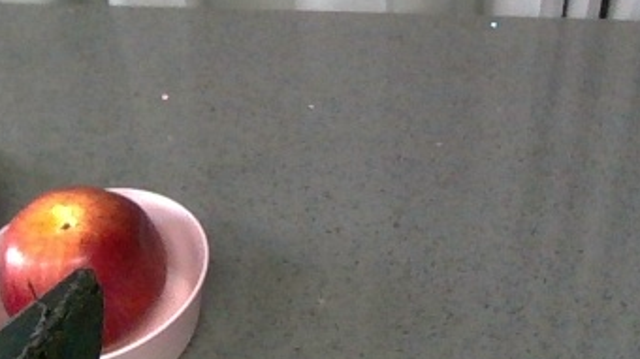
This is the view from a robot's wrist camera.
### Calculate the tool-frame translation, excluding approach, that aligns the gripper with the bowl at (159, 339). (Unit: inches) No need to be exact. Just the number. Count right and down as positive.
-4, 8

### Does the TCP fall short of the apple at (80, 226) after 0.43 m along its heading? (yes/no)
no

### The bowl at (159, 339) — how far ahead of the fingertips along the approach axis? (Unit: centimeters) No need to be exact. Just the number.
18

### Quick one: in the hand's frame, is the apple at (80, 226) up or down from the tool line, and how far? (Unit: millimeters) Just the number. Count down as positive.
143

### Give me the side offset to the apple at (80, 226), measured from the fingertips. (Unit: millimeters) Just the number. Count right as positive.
-132

